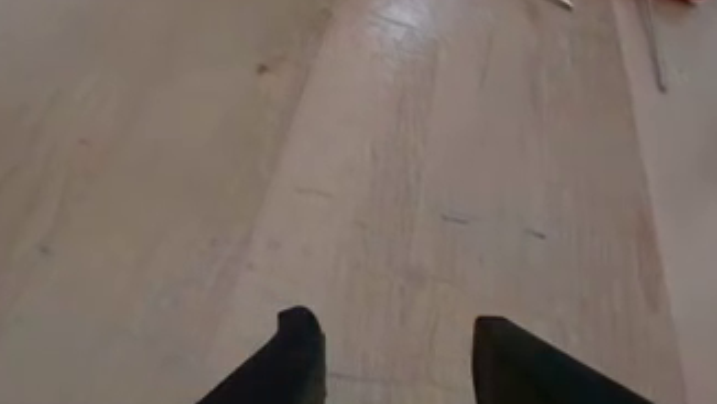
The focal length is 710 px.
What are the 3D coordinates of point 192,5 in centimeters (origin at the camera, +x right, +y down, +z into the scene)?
(-5.7, -6.7, 24.1)

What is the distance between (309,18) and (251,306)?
0.423ft

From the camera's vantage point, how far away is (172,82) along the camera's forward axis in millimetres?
213

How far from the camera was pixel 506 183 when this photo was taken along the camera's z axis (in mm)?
237

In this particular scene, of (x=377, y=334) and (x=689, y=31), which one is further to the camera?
(x=689, y=31)

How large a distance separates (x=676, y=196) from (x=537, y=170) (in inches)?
2.34

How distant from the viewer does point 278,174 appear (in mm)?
203

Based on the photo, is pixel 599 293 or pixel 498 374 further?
pixel 599 293

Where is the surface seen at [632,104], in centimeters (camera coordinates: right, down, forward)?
(11.4, -4.1, 30.4)

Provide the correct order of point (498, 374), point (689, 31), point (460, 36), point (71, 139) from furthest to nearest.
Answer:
point (689, 31) → point (460, 36) → point (71, 139) → point (498, 374)

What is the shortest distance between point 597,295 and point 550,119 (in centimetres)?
8.1

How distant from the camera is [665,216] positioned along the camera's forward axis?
25.7 cm

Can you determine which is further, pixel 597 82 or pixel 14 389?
pixel 597 82

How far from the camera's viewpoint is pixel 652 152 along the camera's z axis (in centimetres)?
28.4

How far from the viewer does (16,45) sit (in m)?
0.201

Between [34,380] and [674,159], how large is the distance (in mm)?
245

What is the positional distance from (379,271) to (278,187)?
37mm

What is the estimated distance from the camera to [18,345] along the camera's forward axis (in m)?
0.144

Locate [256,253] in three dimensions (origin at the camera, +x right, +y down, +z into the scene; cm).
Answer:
(-2.7, 1.3, 18.2)

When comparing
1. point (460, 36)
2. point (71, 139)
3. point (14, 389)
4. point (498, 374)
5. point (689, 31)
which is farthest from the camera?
point (689, 31)

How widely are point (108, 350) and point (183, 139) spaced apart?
70mm

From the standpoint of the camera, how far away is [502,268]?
211mm

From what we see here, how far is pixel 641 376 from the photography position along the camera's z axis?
0.202 metres
